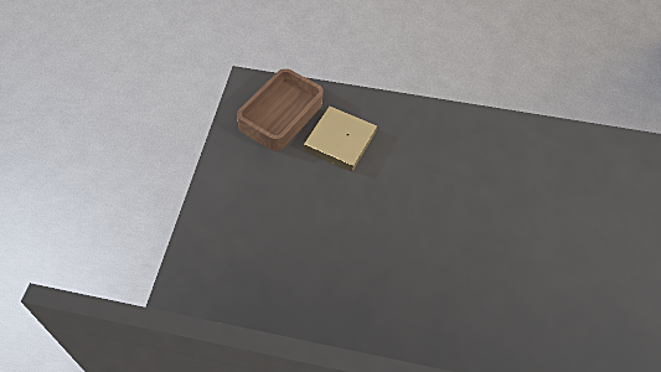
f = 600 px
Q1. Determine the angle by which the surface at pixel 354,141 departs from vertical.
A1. 89°

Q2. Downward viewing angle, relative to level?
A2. 57°

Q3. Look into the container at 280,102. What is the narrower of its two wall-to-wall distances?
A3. 0.090 meters

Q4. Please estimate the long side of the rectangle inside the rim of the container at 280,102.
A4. 0.145 meters

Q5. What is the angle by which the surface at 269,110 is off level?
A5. 0°

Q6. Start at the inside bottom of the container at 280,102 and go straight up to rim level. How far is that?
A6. 0.030 meters

